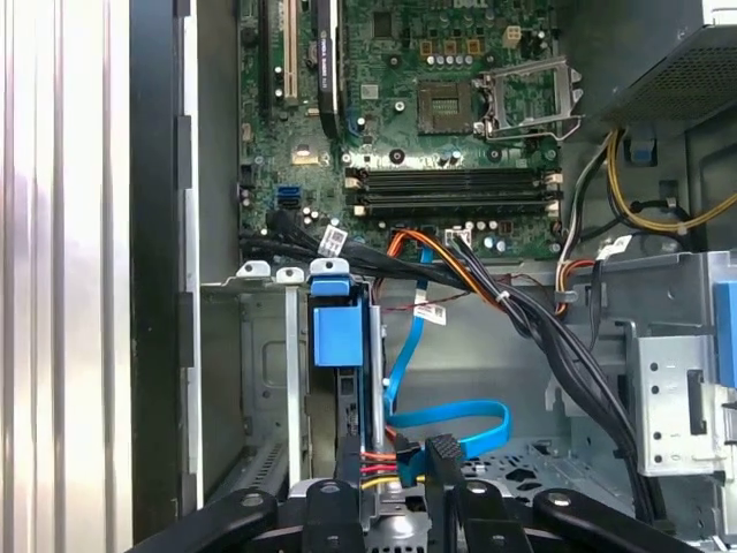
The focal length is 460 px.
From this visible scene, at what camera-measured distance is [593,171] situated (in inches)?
13.43

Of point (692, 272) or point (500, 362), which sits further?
point (500, 362)

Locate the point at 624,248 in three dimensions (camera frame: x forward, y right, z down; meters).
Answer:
(0.267, 0.152, -0.021)

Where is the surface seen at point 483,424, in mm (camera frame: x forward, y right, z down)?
(352, 90, 109)

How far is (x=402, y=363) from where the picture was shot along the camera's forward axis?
292mm

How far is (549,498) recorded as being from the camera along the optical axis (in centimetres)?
10.6

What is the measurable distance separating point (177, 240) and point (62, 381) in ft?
0.82

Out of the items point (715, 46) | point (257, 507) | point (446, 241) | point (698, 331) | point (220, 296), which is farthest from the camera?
point (446, 241)

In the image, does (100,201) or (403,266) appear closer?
(403,266)

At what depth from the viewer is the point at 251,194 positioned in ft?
1.12

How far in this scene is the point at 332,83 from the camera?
0.917 ft

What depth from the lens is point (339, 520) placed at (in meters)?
0.10

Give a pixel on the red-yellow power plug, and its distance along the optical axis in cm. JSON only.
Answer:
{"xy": [411, 466], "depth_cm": 15.4}

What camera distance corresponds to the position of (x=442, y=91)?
13.77 inches

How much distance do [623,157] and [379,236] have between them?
0.677ft

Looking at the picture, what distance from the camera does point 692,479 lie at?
0.21 meters

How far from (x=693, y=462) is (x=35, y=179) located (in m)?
0.47

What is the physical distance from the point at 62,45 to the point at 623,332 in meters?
0.50
